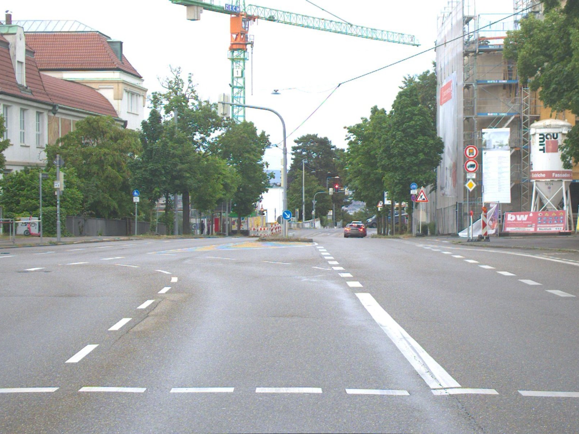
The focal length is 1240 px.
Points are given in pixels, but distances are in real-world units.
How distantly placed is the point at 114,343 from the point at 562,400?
17.8 feet

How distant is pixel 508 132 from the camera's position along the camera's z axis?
2828 inches

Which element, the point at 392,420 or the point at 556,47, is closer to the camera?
the point at 392,420

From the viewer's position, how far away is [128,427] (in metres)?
8.24

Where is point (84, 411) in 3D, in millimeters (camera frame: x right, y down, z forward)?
(-1471, 1382, 8900)

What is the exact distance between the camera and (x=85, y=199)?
68.3m

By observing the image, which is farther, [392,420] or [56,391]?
[56,391]

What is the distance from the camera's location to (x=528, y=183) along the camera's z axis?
7609 centimetres

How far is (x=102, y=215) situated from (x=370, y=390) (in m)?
65.0

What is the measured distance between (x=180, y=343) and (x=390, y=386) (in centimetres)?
355

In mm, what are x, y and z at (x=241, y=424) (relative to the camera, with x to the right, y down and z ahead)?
(-325, 1388, 8339)

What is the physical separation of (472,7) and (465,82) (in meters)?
4.95

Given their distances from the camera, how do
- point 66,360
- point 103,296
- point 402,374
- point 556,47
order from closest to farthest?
point 402,374, point 66,360, point 103,296, point 556,47

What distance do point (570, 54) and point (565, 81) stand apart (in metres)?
2.23

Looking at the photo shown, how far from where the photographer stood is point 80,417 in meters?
8.62

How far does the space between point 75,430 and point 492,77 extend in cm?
7154

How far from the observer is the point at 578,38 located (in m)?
46.2

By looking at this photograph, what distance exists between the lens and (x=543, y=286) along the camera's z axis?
75.1 feet

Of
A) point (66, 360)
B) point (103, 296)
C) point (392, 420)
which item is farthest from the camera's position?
point (103, 296)

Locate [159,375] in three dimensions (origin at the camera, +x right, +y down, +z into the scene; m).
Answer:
(-1.13, 1.36, 10.75)

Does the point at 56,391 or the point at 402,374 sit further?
the point at 402,374

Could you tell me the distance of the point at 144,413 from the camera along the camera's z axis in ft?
28.9

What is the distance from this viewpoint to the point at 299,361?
38.7 feet
